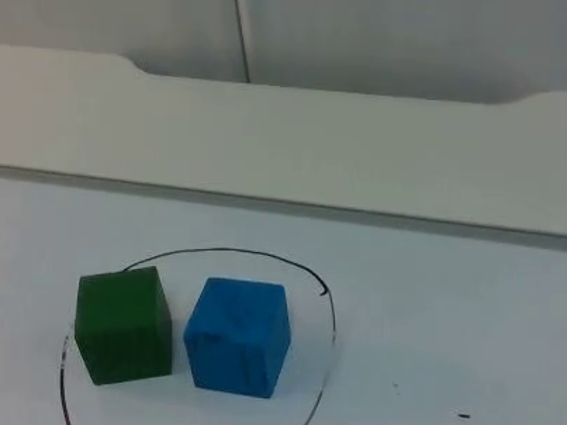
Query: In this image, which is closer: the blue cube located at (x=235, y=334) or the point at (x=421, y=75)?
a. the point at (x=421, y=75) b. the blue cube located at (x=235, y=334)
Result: b
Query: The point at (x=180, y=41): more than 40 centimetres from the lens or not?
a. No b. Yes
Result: b
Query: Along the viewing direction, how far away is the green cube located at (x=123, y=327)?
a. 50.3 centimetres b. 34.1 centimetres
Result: a
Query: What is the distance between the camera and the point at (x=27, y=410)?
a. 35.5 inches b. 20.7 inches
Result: b
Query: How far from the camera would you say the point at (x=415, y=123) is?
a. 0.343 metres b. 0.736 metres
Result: b
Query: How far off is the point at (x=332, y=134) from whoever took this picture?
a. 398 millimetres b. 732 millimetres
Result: b
